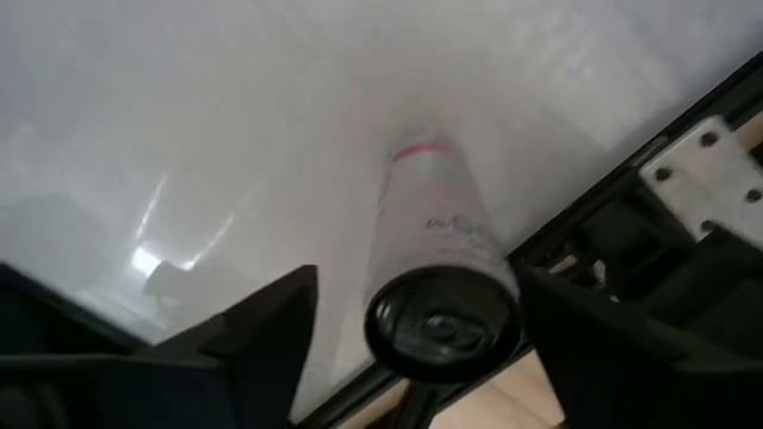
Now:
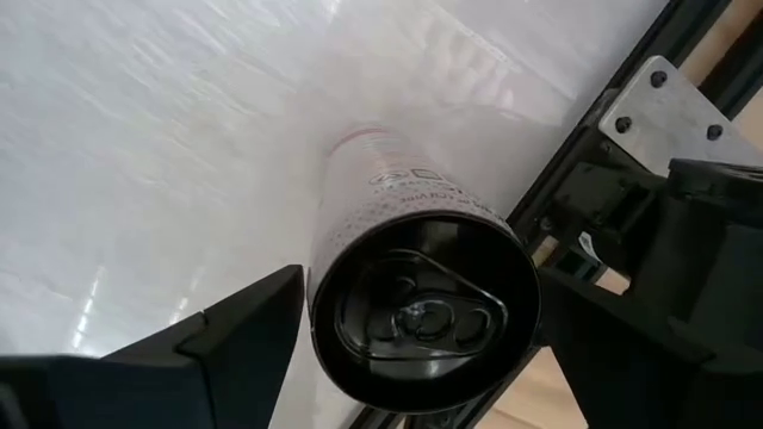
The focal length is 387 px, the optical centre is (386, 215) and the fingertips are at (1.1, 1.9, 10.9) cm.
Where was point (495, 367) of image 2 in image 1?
[478, 368]
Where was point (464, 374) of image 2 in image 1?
[460, 366]
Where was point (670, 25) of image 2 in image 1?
[743, 84]
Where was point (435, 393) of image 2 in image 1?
[437, 373]
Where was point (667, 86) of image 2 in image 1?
[715, 147]
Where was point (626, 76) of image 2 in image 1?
[683, 126]
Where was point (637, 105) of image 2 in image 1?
[681, 160]
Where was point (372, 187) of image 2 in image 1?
[421, 230]
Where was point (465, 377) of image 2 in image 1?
[460, 368]
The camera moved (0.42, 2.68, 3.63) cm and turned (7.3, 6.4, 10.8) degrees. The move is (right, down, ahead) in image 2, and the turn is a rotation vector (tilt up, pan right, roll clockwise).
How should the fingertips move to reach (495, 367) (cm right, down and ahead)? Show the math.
In image 1: (478, 368)
Lens distortion: small
With the camera's turn undone = (478, 368) rotated by (-7.3, -6.4, -10.8) degrees = (470, 406)
Shift in y = 406 − 367 = 39 px
Pixels from centre = 406 − 215 = 191 px
Depth = (focal length × move down − pixels from centre × move ahead) / shift = (387 × 2.68 − 191 × 3.63) / 39 = (1037.16 − 693.33) / 39 = 343.83 / 39 = 8.8 cm
Right of the camera = (x − centre x) × depth / focal length = (495 − 386) × 8.8 / 387 = 2.5 cm
Down from the camera = (y − centre y) × depth / focal length = (367 − 215) × 8.8 / 387 = 3.5 cm
From the fingertips = (right, down, depth) − fingertips = (2.5, 3.5, 8.8) − (1.1, 1.9, 10.9) = (1.4, 1.6, -2.1) cm
Would closing now pinch that exact spot? yes
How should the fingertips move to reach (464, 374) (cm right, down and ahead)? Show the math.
In image 1: (460, 366)
Lens distortion: small
With the camera's turn undone = (460, 366) rotated by (-7.3, -6.4, -10.8) degrees = (452, 409)
Shift in y = 409 − 374 = 35 px
Pixels from centre = 409 − 215 = 194 px
Depth = (focal length × move down − pixels from centre × move ahead) / shift = (387 × 2.68 − 194 × 3.63) / 35 = (1037.16 − 704.22) / 35 = 332.94 / 35 = 9.5 cm
Right of the camera = (x − centre x) × depth / focal length = (464 − 386) × 9.5 / 387 = 1.9 cm
Down from the camera = (y − centre y) × depth / focal length = (374 − 215) × 9.5 / 387 = 3.9 cm
From the fingertips = (right, down, depth) − fingertips = (1.9, 3.9, 9.5) − (1.1, 1.9, 10.9) = (0.8, 2.0, -1.4) cm
Would closing now pinch that exact spot? maybe
